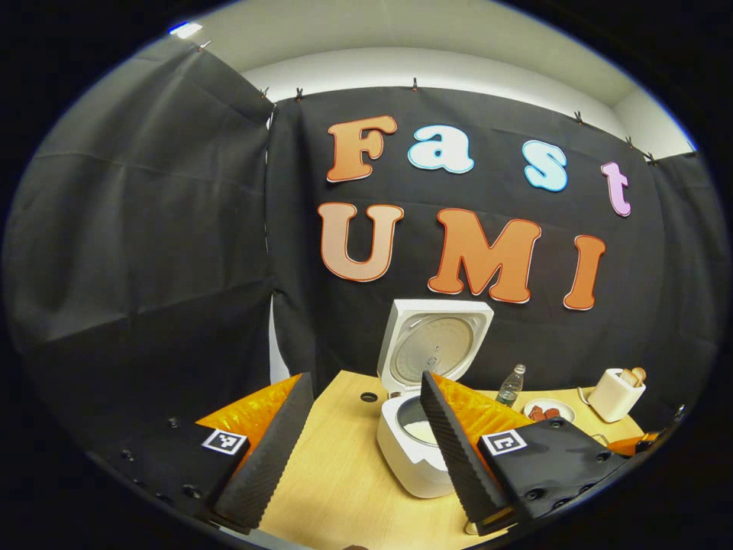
* **depth of the spot at pixel [379, 319]:** 89.8 centimetres
* **depth of the spot at pixel [263, 236]:** 97.2 centimetres
* **depth of the rice cooker at [413, 451]:** 30.6 centimetres
* **depth of the spot at pixel [205, 340]:** 63.8 centimetres
* **depth of the bottle at [511, 383]:** 51.4 centimetres
* **depth of the spot at pixel [411, 228]:** 80.1 centimetres
* **line length the spot at pixel [263, 236] to the rice cooker at [413, 451]:** 100.0 centimetres
* **the spot at pixel [389, 433] distance from viewpoint:** 38.2 centimetres
